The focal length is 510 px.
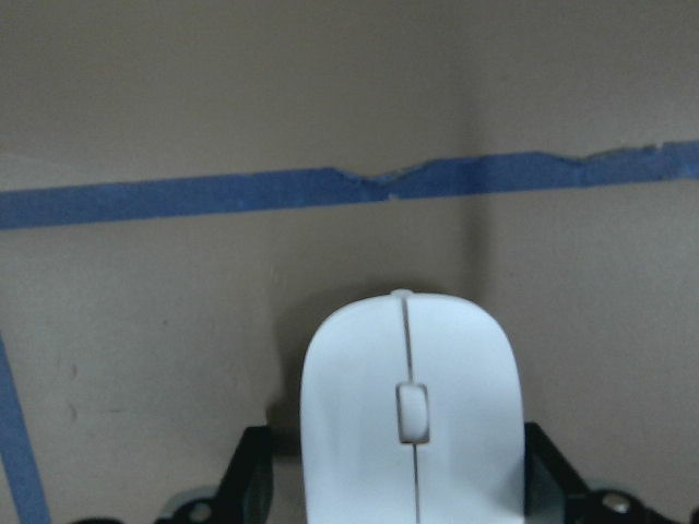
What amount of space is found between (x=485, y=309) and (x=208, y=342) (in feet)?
0.260

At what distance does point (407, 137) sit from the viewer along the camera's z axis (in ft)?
0.430

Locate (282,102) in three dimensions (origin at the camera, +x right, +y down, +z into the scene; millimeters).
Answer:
(-18, -40, 128)

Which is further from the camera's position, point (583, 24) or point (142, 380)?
point (142, 380)

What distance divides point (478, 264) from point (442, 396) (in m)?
0.038

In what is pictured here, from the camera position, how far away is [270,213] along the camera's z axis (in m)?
0.136

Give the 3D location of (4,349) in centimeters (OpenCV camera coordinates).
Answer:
(-9.9, 2.5, 14.4)

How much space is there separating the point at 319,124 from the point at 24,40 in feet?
0.245

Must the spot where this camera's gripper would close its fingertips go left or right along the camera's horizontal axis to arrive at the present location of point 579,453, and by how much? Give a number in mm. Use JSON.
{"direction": "right", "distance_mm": 58}

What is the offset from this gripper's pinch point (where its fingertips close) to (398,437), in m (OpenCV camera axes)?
(0.000, -0.014, -0.033)

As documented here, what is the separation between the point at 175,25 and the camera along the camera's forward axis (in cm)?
12.3

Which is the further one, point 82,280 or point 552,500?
point 82,280

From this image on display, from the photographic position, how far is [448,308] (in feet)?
0.418

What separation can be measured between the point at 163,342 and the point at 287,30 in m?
0.090

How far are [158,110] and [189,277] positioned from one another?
0.044m

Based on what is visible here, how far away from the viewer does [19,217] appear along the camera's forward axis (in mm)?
135

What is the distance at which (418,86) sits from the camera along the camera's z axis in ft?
0.419

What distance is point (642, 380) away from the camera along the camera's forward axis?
15.0 centimetres

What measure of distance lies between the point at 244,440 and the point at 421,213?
0.259 ft

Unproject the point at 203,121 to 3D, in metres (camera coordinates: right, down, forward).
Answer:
(-0.038, -0.036, 0.129)

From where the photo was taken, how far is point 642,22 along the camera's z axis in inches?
4.91

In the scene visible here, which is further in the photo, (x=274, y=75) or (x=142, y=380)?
(x=142, y=380)

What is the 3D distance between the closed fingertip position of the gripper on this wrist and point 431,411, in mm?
41

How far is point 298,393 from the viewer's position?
14.9 centimetres
